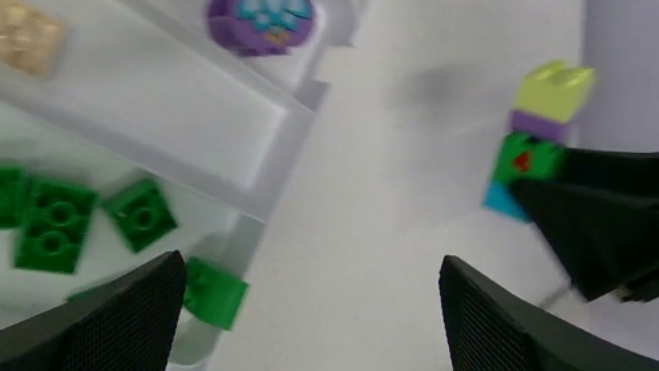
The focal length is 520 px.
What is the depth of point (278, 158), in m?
0.36
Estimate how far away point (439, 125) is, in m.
0.49
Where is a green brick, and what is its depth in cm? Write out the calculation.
Pixel: (138, 209)
Opposite edges: (126, 189), (156, 241)
Apparent size = √((156 − 126)² + (241 − 189)²) = 60 px
Real size ≈ 3.5 cm
Distance = focal length × real size ÷ apparent size = 520 × 3.5 ÷ 60 = 30.3 cm
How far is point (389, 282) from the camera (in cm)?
49.3
